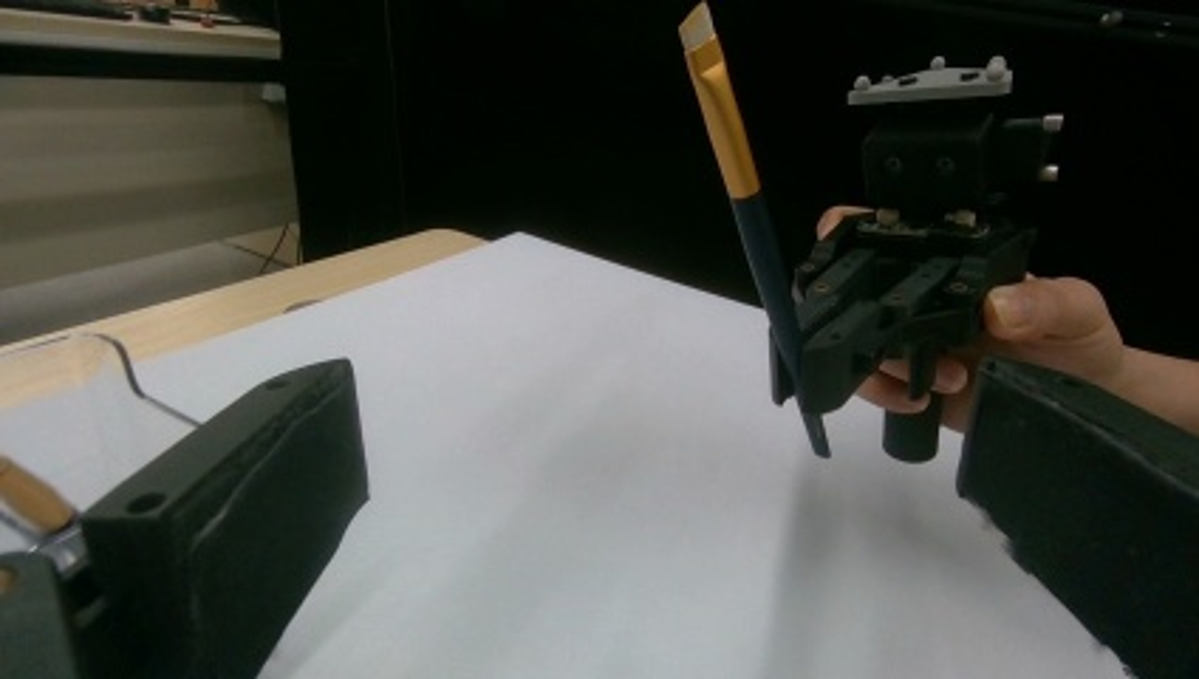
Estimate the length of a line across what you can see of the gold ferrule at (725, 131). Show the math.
Actual span ≈ 3.4 cm
Endpoints: (701, 47), (745, 197)
Span in pixels = √((745 − 701)² + (197 − 47)²) = 156 px
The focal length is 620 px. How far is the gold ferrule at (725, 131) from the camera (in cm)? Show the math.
Depth = focal length × actual span / span in pixels = 620 × 3.4 / 156 = 13.5 cm
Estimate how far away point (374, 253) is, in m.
0.603
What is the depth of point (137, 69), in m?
0.936
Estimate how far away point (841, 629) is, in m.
0.259
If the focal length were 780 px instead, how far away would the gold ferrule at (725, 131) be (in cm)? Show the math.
Depth = focal length × actual span / span in pixels = 780 × 3.4 / 156 = 17.0 cm
